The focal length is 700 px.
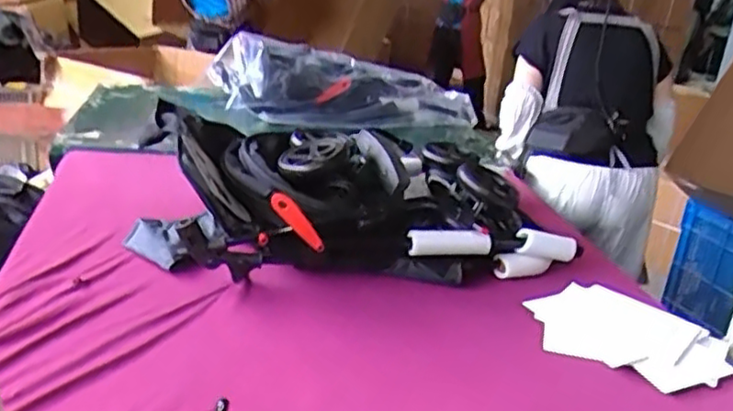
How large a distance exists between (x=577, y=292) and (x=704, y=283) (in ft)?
2.007

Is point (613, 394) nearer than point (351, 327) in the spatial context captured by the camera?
Yes

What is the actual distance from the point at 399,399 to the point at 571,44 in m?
0.536

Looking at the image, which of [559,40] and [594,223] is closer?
[559,40]

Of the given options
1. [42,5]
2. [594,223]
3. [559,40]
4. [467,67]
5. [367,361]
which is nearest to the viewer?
[559,40]

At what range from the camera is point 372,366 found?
3.382 feet

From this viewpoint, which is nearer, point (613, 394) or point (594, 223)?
point (613, 394)

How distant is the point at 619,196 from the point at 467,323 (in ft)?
1.202

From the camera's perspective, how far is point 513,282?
3.567 feet

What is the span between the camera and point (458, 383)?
99.7 centimetres

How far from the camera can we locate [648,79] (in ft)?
2.466

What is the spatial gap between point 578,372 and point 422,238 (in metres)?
0.290

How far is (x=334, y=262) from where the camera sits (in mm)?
1073

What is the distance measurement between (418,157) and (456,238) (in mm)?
162

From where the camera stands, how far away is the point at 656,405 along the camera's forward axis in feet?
2.989

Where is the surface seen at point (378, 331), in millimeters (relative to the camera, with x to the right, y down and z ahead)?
(19, 190, 1056)

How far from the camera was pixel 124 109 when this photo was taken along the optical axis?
62.82 inches

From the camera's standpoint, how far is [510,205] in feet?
3.304

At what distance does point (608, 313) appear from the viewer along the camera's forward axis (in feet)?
3.311

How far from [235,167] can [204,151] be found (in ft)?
0.168

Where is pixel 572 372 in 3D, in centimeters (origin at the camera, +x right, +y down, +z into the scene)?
(28.6, 23.1, 97.6)

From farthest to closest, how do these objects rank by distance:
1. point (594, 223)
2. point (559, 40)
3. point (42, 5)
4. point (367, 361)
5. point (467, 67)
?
point (42, 5), point (467, 67), point (594, 223), point (367, 361), point (559, 40)

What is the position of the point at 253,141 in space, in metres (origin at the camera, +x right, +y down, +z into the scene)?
(-0.172, -0.097, 1.063)
